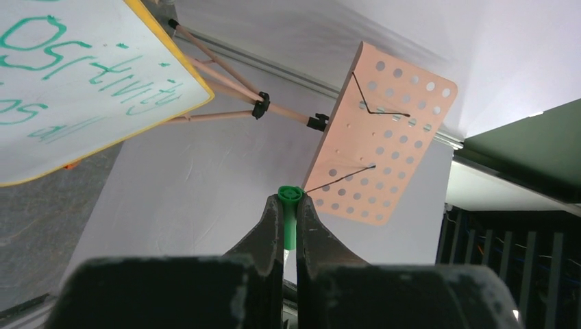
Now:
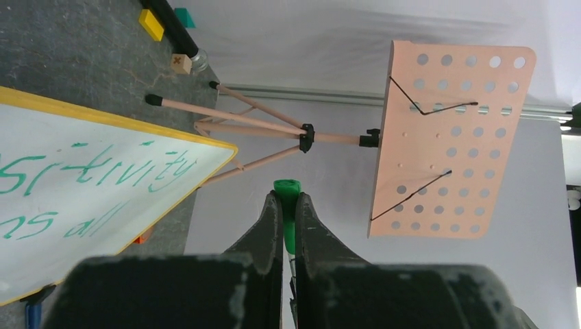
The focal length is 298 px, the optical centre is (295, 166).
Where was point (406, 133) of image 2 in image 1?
[350, 125]
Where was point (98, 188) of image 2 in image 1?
[97, 94]
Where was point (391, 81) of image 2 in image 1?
[352, 77]
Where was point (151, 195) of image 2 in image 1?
[123, 118]
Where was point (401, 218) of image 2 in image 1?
[326, 197]
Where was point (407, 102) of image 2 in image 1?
[359, 98]
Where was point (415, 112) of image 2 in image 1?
[363, 109]
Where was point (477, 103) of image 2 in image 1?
[409, 116]
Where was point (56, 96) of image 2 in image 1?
out of view
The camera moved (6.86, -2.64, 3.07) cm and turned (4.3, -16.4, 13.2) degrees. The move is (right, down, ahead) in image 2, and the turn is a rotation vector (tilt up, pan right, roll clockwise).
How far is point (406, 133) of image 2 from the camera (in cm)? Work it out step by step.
Same point in image 1: (350, 125)
Lens distortion: small
Without the rotation = (350, 125) rotated by (-4.3, 16.4, -13.2) degrees = (434, 122)
Shift in x = 434 − 406 = 28 px
Pixels from centre = 434 − 295 = 139 px
Depth = (focal length × move right − pixels from centre × move ahead) / shift = (298 × 6.86 − 139 × 3.07) / 28 = (2044.28 − 426.73) / 28 = 1617.55 / 28 = 57.8 cm
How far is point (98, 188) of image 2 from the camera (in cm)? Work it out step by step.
Same point in image 1: (97, 94)
Lens distortion: small
Without the rotation = (97, 94) rotated by (-4.3, 16.4, -13.2) degrees = (197, 156)
Shift in x = 197 − 98 = 99 px
Pixels from centre = 197 − 295 = -98 px
Depth = (focal length × move right − pixels from centre × move ahead) / shift = (298 × 6.86 − (-98) × 3.07) / 99 = (2044.28 − (-300.86)) / 99 = 2345.14 / 99 = 23.7 cm
